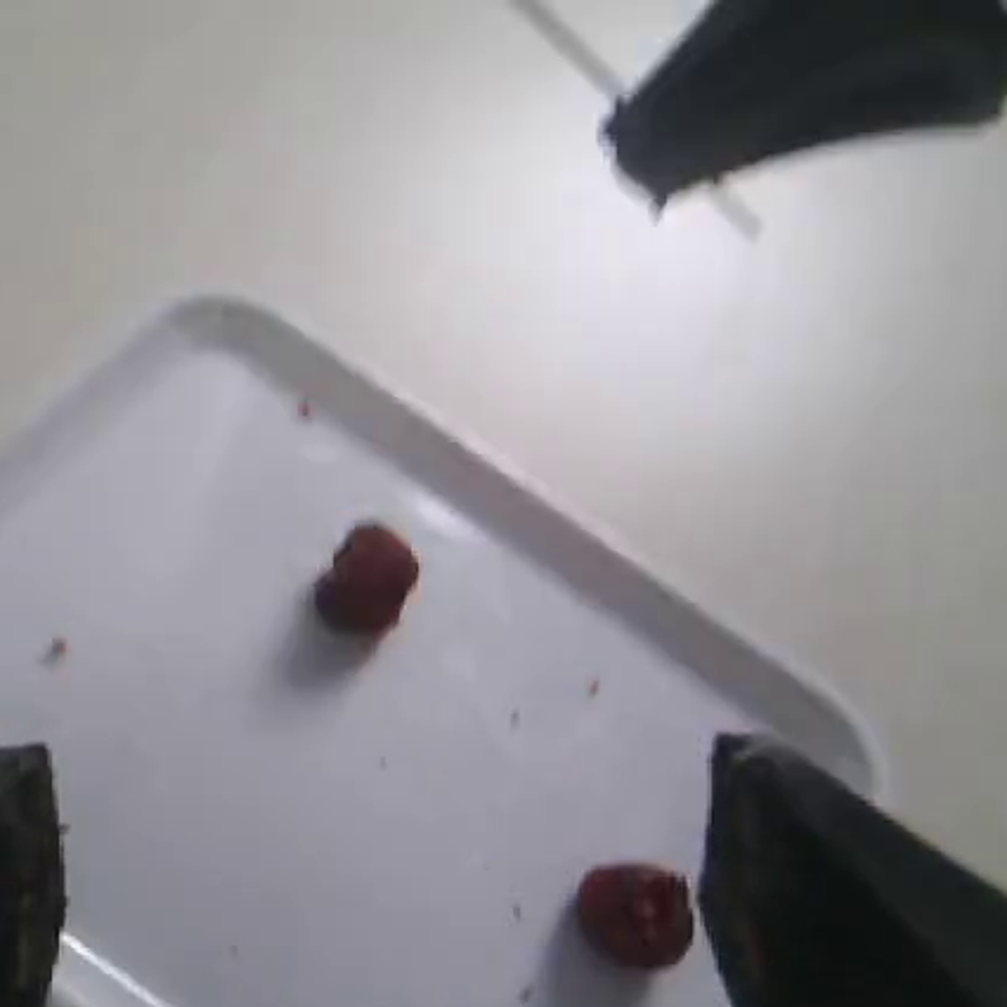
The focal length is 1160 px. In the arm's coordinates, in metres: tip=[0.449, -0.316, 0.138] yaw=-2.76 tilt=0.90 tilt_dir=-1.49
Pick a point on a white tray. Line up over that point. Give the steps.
White tray: pixel (329, 849)
Going straight down, the gripper lands at: (123, 986)
Gap right in the image ≈ 0.046 m
Gap up in the image ≈ 0.032 m
Image right, in the arm's axes = (cos(yaw), sin(yaw)) = (cos(-2.76), sin(-2.76)) = (-0.928, -0.372)
Image up, in the arm's axes = (-sin(yaw), cos(yaw)) = (0.372, -0.928)
Move = gap right * image right + gap up * image up = 0.046 * (-0.928, -0.372) + 0.032 * (0.372, -0.928) = (-0.031, -0.047) m
New position = tip + move = (0.449, -0.316) + (-0.031, -0.047) = (0.418, -0.363) m
Distance to move = sqrt((-0.031)^2 + (-0.047)^2) = 0.056 m
Already lined up (within 0.02 m)? 0.056 >= 0.02, so no
